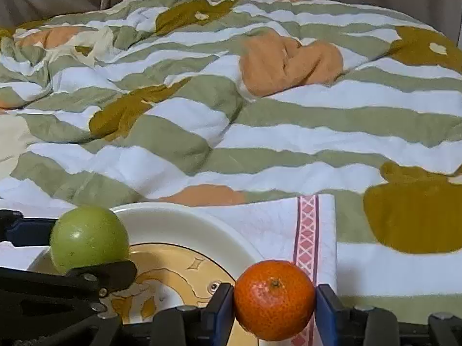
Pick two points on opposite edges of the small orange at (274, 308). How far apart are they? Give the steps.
True size ≈ 3.1 cm
Opposite edges: (274, 260), (274, 340)
Size in pixels = 340 − 260 = 80 px
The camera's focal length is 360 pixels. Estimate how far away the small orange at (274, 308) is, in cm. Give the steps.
Depth = focal length × true size ÷ size in pixels = 360 × 3.1 ÷ 80 = 13.9 cm
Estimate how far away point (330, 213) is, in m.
0.287
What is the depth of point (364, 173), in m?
0.492
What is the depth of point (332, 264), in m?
0.258
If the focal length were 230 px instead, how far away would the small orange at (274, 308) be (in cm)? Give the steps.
Depth = focal length × true size ÷ size in pixels = 230 × 3.1 ÷ 80 = 8.9 cm
